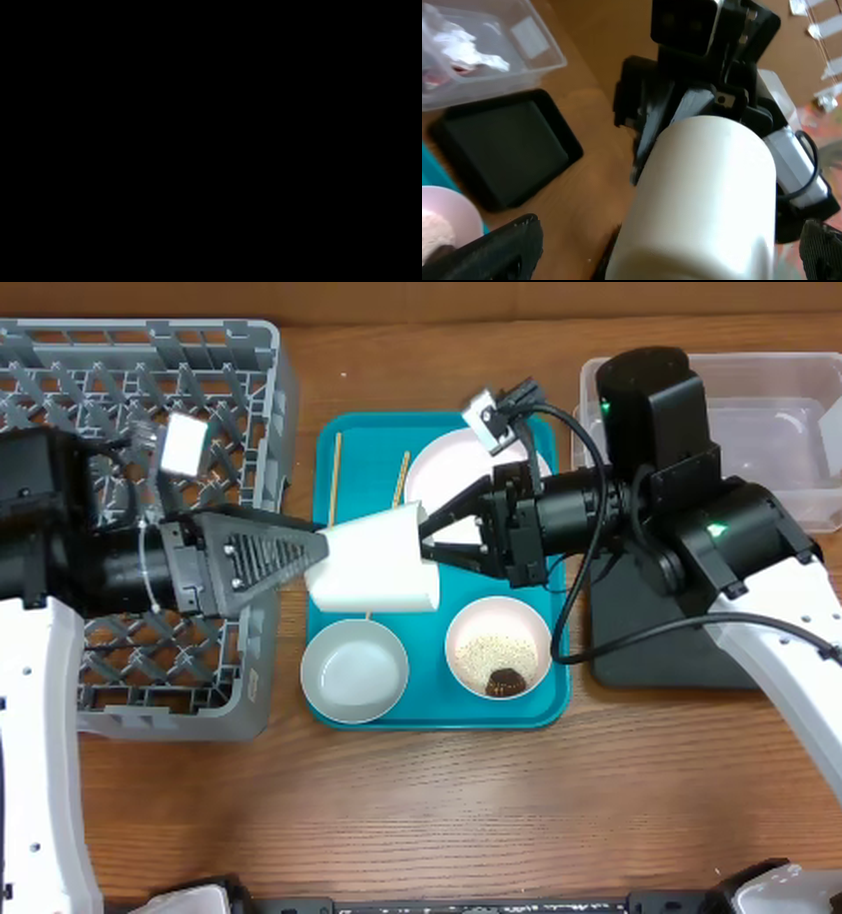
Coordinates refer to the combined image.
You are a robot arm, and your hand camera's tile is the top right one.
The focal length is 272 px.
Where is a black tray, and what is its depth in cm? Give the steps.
Pixel: (505, 148)
Edges: (480, 101), (539, 189)
Size in the image = √((539 - 480)² + (189 - 101)²) = 106 px
True size ≈ 19.5 cm
Distance = focal length · true size / size in the image = 272 · 19.5 / 106 = 50.0 cm
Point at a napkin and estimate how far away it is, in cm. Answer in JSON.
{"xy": [454, 40], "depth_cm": 45.7}
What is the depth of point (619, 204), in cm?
76.9
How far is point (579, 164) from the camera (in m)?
0.686
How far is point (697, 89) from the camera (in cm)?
18.9
